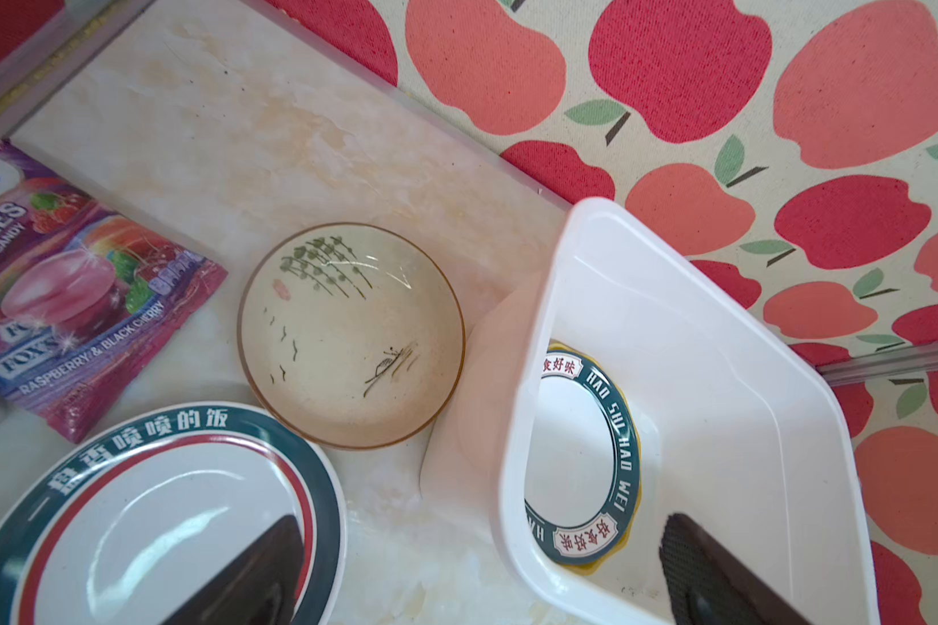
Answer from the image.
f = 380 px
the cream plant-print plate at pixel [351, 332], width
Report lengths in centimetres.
17.7cm
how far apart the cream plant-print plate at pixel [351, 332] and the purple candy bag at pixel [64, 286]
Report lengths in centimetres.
17.2cm
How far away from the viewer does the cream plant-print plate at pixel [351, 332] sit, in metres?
0.328m
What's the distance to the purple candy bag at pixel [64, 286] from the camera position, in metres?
0.228m
